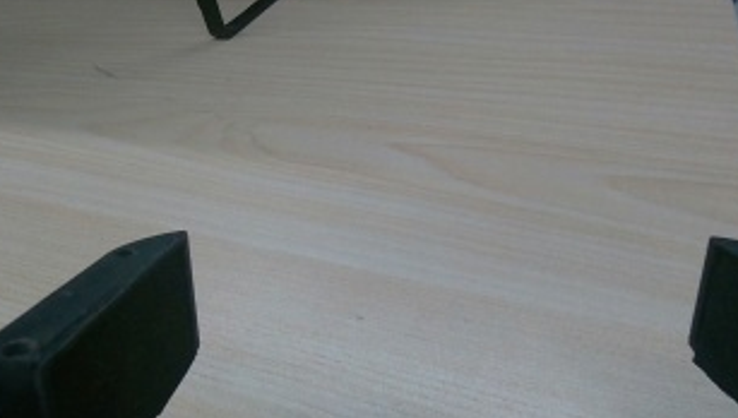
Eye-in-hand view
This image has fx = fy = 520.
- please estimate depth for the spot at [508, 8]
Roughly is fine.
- about 0.41 metres
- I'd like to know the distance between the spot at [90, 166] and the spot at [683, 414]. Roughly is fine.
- about 0.32 metres
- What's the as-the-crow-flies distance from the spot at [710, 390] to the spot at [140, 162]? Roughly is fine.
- about 0.30 metres
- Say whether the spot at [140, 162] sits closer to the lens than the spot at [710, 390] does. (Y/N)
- N
